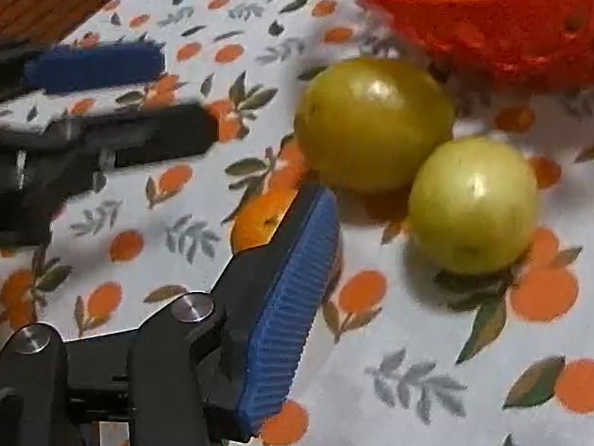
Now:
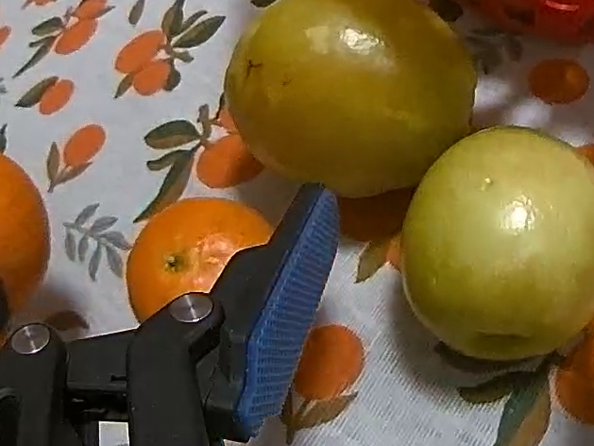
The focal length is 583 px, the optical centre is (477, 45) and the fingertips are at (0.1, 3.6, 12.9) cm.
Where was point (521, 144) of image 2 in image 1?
[477, 141]
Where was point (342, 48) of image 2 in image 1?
[371, 94]
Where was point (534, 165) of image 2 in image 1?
[483, 151]
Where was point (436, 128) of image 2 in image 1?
[429, 141]
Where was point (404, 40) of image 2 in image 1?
[409, 89]
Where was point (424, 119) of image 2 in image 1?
[421, 135]
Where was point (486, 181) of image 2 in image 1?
[456, 160]
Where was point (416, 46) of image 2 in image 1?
[416, 93]
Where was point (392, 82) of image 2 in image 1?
[401, 113]
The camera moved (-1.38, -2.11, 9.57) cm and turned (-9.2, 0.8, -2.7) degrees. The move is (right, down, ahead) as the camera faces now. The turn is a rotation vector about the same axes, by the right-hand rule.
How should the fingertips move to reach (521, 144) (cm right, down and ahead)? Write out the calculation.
Same point in image 1: (477, 141)
Lens distortion: small
Corrected for the turn = (477, 141) rotated by (9.2, -0.8, 2.7) degrees = (467, 46)
Shift in y = 46 − 144 = -98 px
Pixels from centre = 46 − 45 = 1 px
Depth = (focal length × move down − pixels from centre × move ahead) / shift = (583 × (-2.11) − 1 × 9.57) / (-98) = (-1230.13 − 9.57) / (-98) = -1239.7 / (-98) = 12.7 cm
Right of the camera = (x − centre x) × depth / focal length = (521 − 477) × 12.7 / 583 = 1.0 cm
Down from the camera = (y − centre y) × depth / focal length = (144 − 45) × 12.7 / 583 = 2.2 cm
From the fingertips = (right, down, depth) − fingertips = (1.0, 2.2, 12.7) − (0.1, 3.6, 12.9) = (0.9, -1.4, -0.2) cm
Would closing now pinch that exact spot? maybe
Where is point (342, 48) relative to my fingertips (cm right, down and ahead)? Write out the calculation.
Same point in image 1: (371, 94)
Lens distortion: small
Corrected for the turn = (371, 94) rotated by (9.2, -0.8, 2.7) degrees = (363, -5)
Shift in y = -5 − 48 = -53 px
Pixels from centre = -5 − 45 = -50 px
Depth = (focal length × move down − pixels from centre × move ahead) / shift = (583 × (-2.11) − (-50) × 9.57) / (-53) = (-1230.13 − (-478.5)) / (-53) = -751.63 / (-53) = 14.2 cm
Right of the camera = (x − centre x) × depth / focal length = (342 − 477) × 14.2 / 583 = -3.3 cm
Down from the camera = (y − centre y) × depth / focal length = (48 − 45) × 14.2 / 583 = 0.1 cm
From the fingertips = (right, down, depth) − fingertips = (-3.3, 0.1, 14.2) − (0.1, 3.6, 12.9) = (-3.4, -3.5, 1.3) cm
Would closing now pinch that exact spot? no
